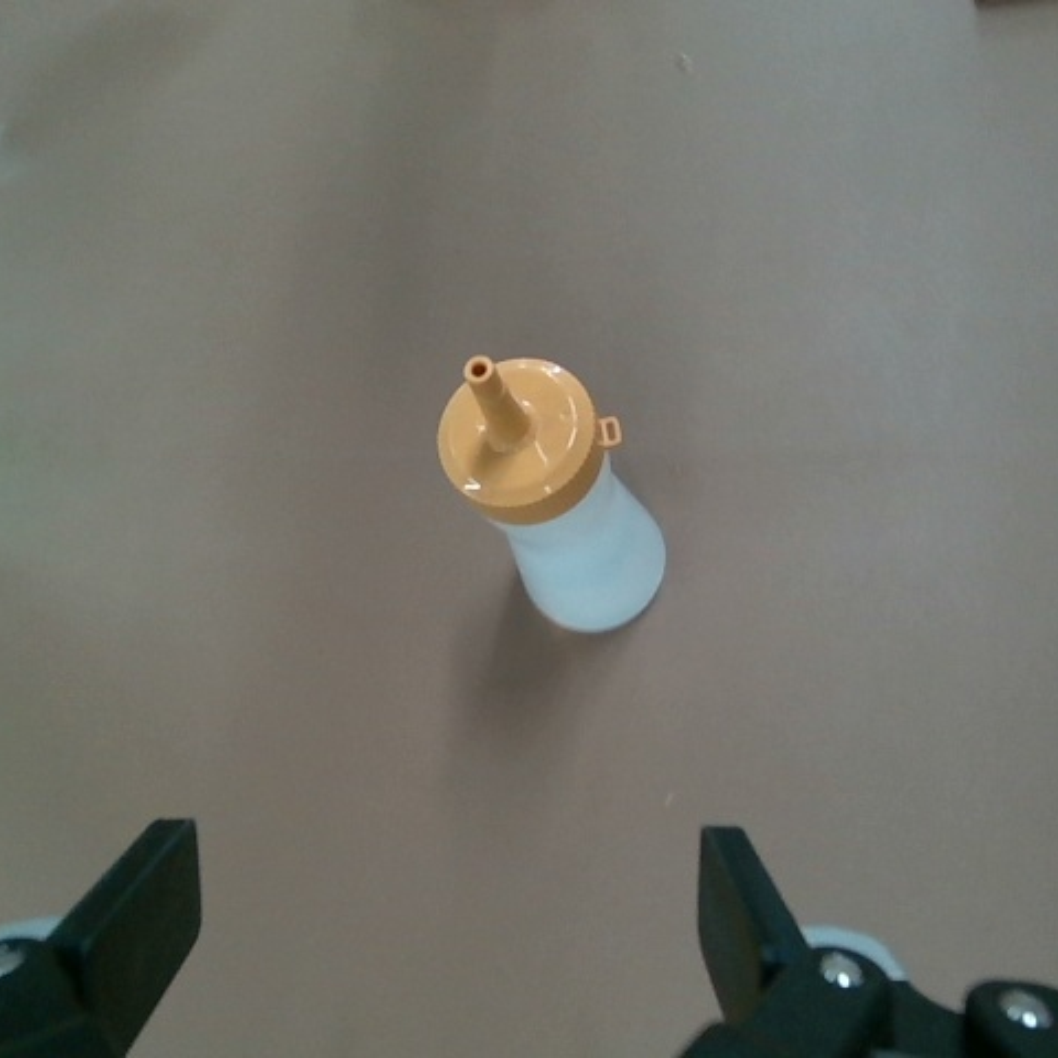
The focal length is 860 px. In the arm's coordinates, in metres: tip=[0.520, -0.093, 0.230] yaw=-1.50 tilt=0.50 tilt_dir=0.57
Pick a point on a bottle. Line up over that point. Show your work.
Bottle: at (523, 439)
Going straight down, the gripper lands at: (622, 823)
Error right in the picture ~ -0.004 m
Error up in the picture ~ 0.119 m
Picture right, in the arm's axes = (cos(yaw), sin(yaw)) = (cos(-1.50), sin(-1.50)) = (0.071, -0.997)
Picture up, in the arm's axes = (-sin(yaw), cos(yaw)) = (0.997, 0.071)
Move = error right * picture right + error up * picture up = -0.004 * (0.071, -0.997) + 0.119 * (0.997, 0.071) = (0.118, 0.012) m
Goal = tip + move = (0.520, -0.093) + (0.118, 0.012) = (0.638, -0.081) m
Distance to move = sqrt(0.118**2 + 0.012**2) = 0.119 m
Lined up to begin with (within 0.02 m)? 0.119 >= 0.02, so no
